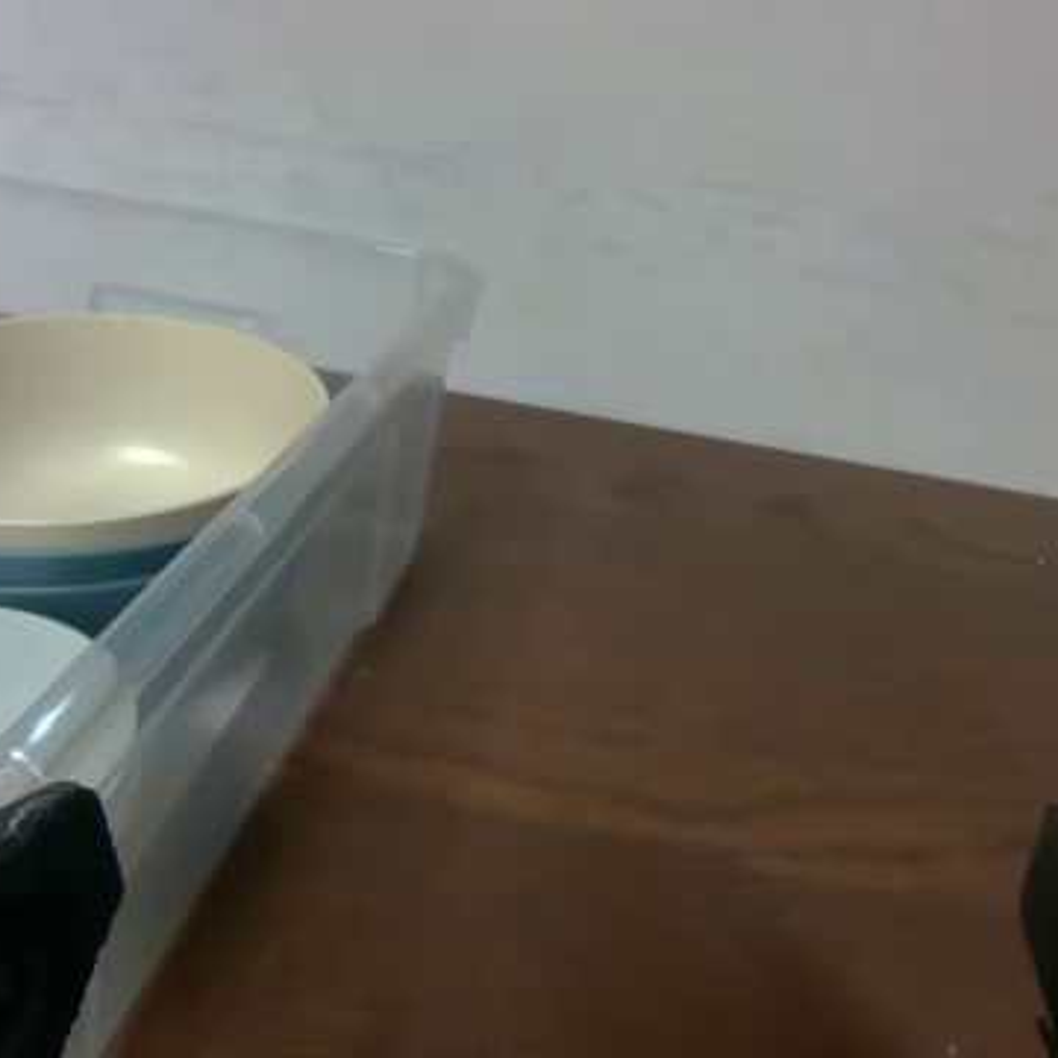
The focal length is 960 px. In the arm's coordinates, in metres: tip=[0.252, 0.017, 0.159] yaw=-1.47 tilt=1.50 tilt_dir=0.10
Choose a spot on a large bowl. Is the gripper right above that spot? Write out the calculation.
Large bowl: pixel (45, 430)
Going straight down, the gripper lands: below the picture
Gap right in the picture ≈ -0.206 m
Gap up in the picture ≈ 0.291 m
Picture right, in the arm's axes = (cos(yaw), sin(yaw)) = (cos(-1.47), sin(-1.47)) = (0.101, -0.995)
Picture up, in the arm's axes = (-sin(yaw), cos(yaw)) = (0.995, 0.101)
Move = gap right × picture right + gap up × picture up = -0.206 × (0.101, -0.995) + 0.291 × (0.995, 0.101) = (0.269, 0.234) m
New position = tip + move = (0.252, 0.017) + (0.269, 0.234) = (0.521, 0.251) m
Length of the move = √(0.269² + 0.234²) = 0.357 m
Lined up (within 0.02 m)? 0.357 ≥ 0.02, so no
